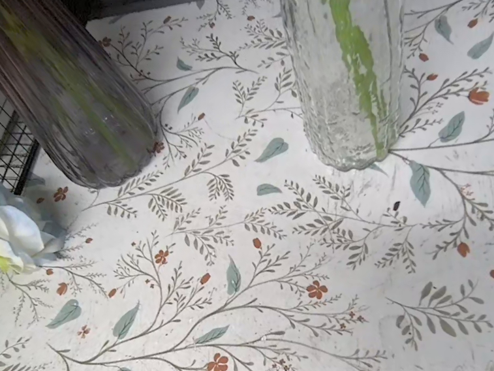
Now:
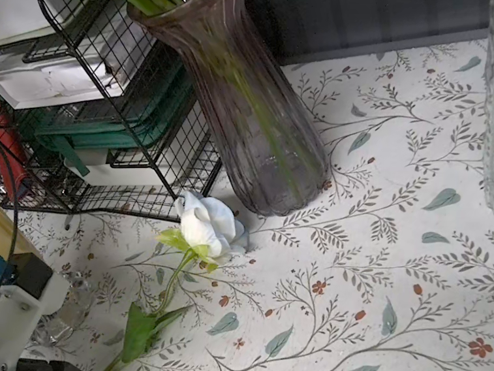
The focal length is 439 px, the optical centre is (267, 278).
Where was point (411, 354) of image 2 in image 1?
[256, 309]
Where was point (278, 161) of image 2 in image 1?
[98, 126]
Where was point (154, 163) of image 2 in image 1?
out of view
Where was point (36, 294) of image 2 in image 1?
moved
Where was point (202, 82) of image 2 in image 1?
out of view
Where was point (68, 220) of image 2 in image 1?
out of view
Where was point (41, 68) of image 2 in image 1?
out of view
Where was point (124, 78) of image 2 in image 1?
out of view
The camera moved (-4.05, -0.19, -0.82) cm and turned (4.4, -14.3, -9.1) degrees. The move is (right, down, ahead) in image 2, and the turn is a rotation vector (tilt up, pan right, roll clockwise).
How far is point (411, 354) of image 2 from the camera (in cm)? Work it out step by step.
In image 1: (256, 309)
Lens distortion: small
Corrected for the turn = (256, 309) rotated by (-4.4, 14.3, 9.1) degrees = (359, 351)
Disparity in x = 359 − 411 = -52 px
Pixels from centre = 359 − 267 = 92 px
Depth = (focal length × move right − pixels from centre × move ahead) / disparity = (439 × (-4.05) − 92 × (-0.82)) / (-52) = (-1777.95 − (-75.44)) / (-52) = -1702.51 / (-52) = 32.7 cm
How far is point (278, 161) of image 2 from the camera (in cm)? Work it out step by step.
In image 1: (98, 126)
Lens distortion: small, but non-square pixels can throw off triangulation
Depth by eye ≈ 40.4 cm
